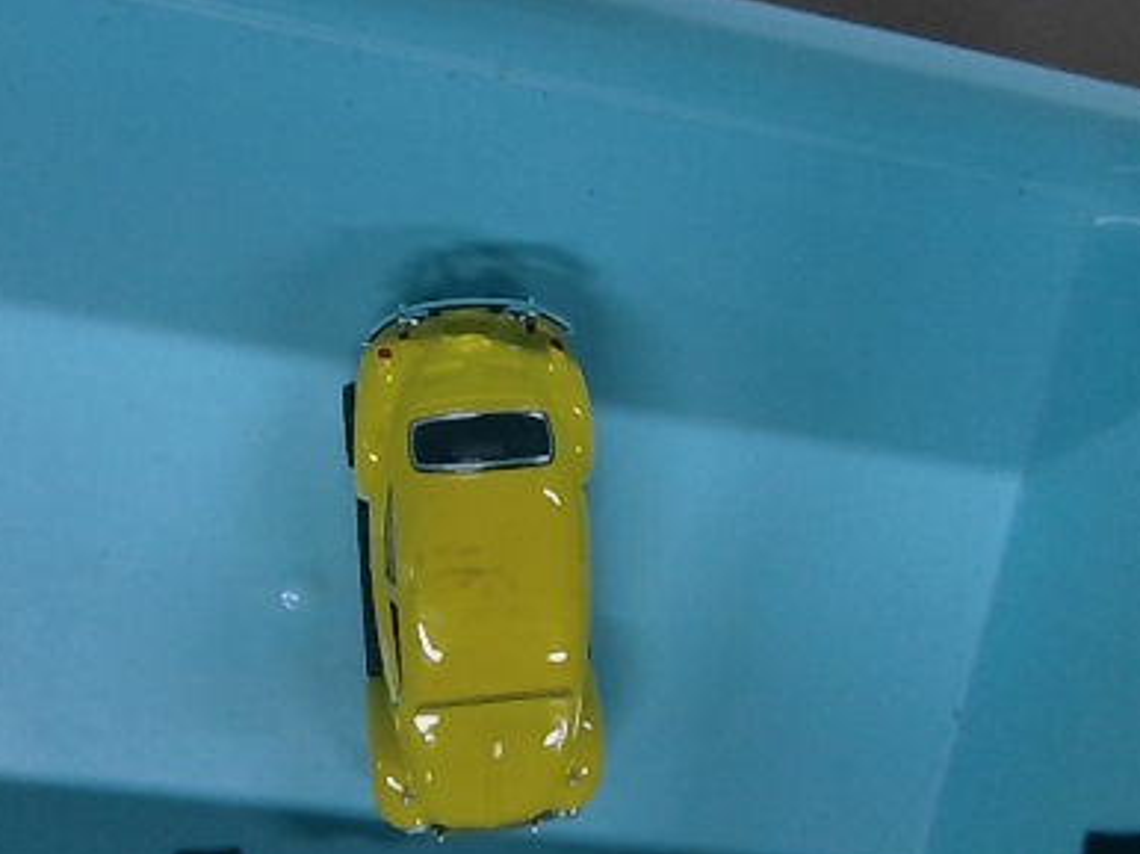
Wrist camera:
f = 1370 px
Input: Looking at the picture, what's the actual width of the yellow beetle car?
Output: 1.7 inches
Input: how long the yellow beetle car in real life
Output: 4.0 inches
